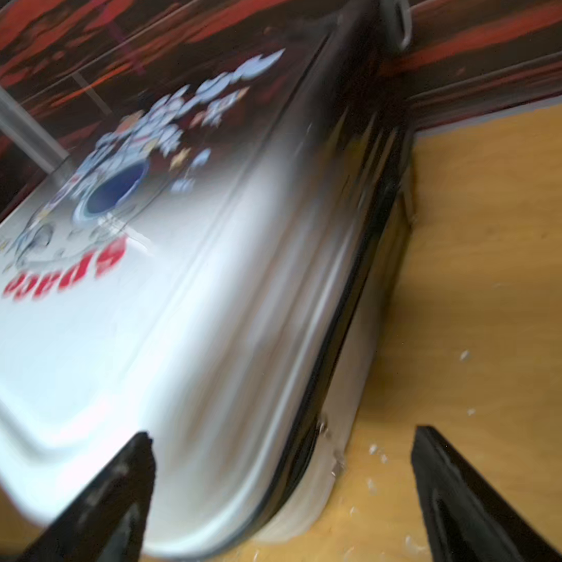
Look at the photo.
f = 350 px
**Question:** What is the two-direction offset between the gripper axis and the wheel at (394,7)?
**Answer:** right by 105 millimetres, up by 130 millimetres

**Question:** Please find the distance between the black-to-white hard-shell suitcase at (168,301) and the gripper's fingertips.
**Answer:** 81 millimetres

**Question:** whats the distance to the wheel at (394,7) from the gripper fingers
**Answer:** 339 millimetres

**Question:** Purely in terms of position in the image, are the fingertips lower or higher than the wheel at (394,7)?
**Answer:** lower

